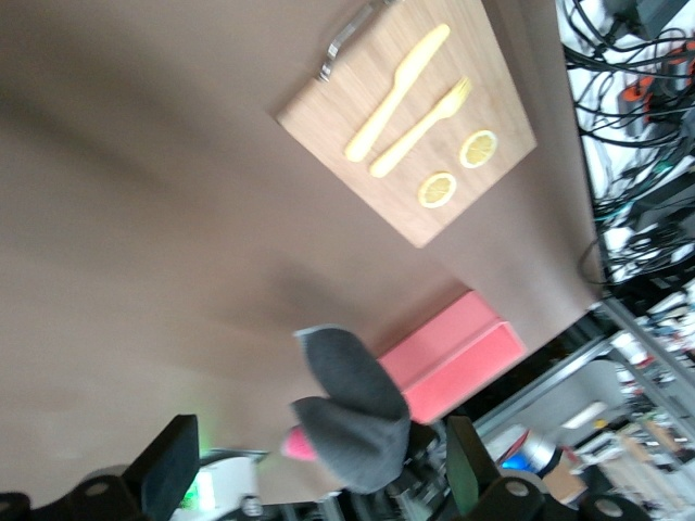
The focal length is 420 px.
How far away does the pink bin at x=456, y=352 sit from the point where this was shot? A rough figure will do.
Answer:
87 cm
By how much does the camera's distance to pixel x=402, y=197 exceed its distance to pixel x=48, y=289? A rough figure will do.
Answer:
12 cm
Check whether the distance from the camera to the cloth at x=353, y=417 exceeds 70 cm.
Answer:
No
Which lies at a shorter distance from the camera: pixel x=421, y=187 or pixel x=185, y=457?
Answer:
Pixel x=185, y=457
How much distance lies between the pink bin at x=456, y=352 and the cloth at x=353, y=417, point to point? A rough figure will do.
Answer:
44 cm
